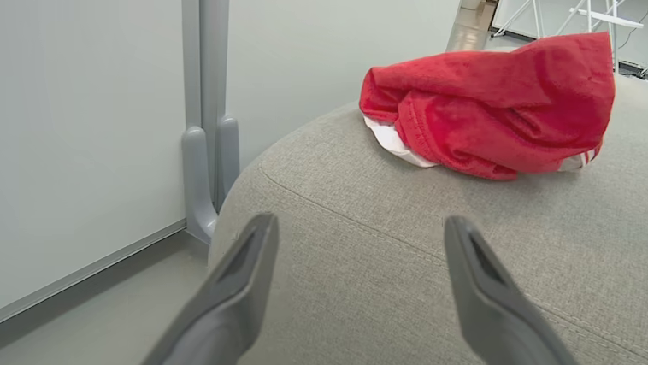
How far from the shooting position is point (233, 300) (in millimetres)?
80

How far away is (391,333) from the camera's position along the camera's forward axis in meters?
0.304

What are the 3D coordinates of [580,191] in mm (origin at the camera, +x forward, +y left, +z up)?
(355, -227, -7)

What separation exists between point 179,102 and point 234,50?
12.2cm

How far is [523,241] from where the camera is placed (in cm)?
30.1

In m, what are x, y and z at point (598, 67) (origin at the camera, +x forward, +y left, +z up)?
(0.299, -0.203, 0.085)

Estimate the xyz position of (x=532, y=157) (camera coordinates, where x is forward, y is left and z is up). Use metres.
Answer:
(0.321, -0.164, 0.020)

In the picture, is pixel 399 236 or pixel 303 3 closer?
pixel 399 236

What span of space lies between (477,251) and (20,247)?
0.561 metres

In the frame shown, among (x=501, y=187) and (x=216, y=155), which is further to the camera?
(x=216, y=155)

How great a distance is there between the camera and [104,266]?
60.1 cm

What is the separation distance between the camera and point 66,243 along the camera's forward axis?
54.0 cm

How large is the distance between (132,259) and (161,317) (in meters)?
0.142

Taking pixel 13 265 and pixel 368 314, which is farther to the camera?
pixel 13 265

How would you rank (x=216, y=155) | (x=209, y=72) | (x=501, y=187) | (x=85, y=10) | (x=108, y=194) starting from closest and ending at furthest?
(x=501, y=187) < (x=85, y=10) < (x=108, y=194) < (x=209, y=72) < (x=216, y=155)

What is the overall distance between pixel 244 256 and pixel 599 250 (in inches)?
11.96

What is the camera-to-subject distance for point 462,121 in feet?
1.139

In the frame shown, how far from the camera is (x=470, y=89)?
336 millimetres

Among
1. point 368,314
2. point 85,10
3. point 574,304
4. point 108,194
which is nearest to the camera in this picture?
point 574,304

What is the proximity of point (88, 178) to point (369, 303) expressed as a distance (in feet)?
1.332

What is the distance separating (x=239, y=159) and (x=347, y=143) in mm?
402

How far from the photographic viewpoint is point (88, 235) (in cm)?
56.3

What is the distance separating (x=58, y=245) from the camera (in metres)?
0.532
